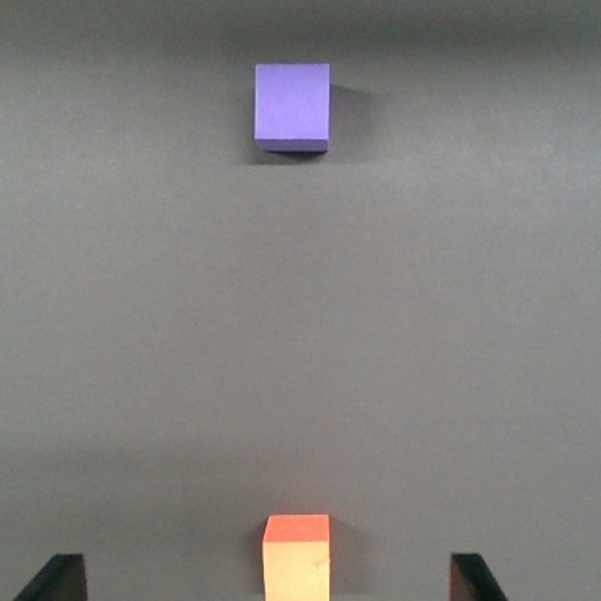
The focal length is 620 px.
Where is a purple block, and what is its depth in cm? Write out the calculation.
Location: (290, 107)
Endpoints: (256, 107), (328, 107)
Span in pixels = 328 - 256 = 72 px
Real span ≈ 6.1 cm
Distance from the camera = focal length * real span / span in pixels = 620 * 6.1 / 72 = 52.5 cm
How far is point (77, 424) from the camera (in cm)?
62.5
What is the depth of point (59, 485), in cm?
63.6
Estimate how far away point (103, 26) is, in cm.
56.2
